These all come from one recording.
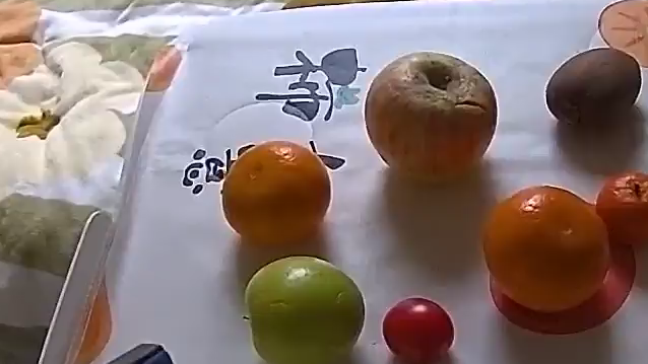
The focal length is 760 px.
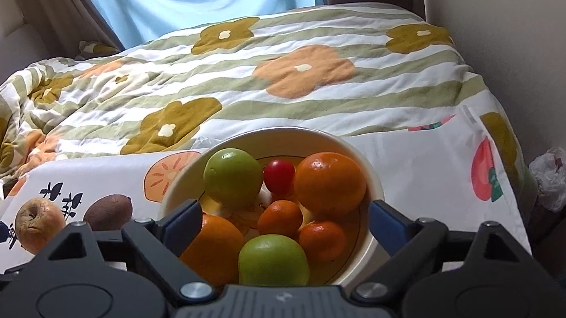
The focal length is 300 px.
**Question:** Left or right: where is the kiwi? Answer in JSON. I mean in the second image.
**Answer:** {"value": "left"}

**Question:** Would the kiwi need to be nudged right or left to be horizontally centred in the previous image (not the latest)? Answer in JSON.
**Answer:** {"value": "left"}

